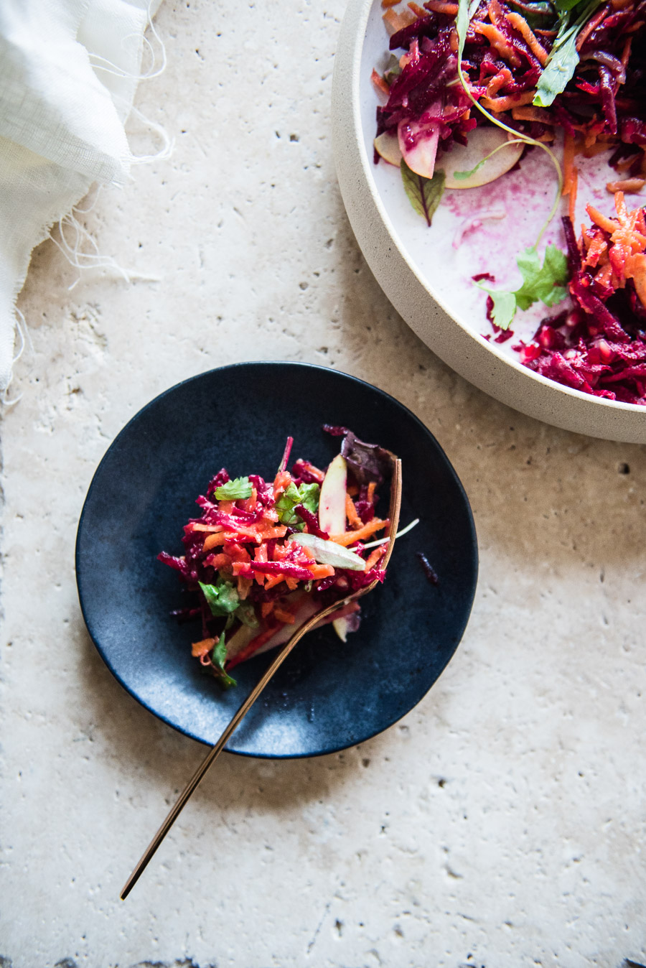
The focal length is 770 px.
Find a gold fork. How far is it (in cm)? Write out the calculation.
Location: (258, 690)
Edges: (119, 895), (398, 458)
Span in the image = √((398 − 119)² + (895 − 458)²) = 518 px
Real span ≈ 19.1 cm
Depth = focal length × real span ÷ span in the image = 770 × 19.1 ÷ 518 = 28.4 cm
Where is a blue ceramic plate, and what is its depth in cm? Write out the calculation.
Location: (320, 662)
Edges: (120, 436), (428, 689)
Span in the image = √((428 − 120)² + (689 − 436)²) = 399 px
Real span ≈ 16.3 cm
Depth = focal length × real span ÷ span in the image = 770 × 16.3 ÷ 399 = 31.5 cm
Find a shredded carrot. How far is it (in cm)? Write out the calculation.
Location: (568, 161)
Edges: (567, 194), (568, 132)
Span in the image = √((568 − 567)² + (194 − 132)²) = 62 px
Real span ≈ 2.6 cm
Depth = focal length × real span ÷ span in the image = 770 × 2.6 ÷ 62 = 32.3 cm
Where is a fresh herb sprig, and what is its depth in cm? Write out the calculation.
Location: (532, 284)
Edges: (492, 317), (565, 258)
Span in the image = √((565 − 492)² + (317 − 258)²) = 94 px
Real span ≈ 4.0 cm
Depth = focal length × real span ÷ span in the image = 770 × 4.0 ÷ 94 = 32.8 cm
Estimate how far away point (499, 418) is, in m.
0.343
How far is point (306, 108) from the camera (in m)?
0.340
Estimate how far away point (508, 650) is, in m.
0.340
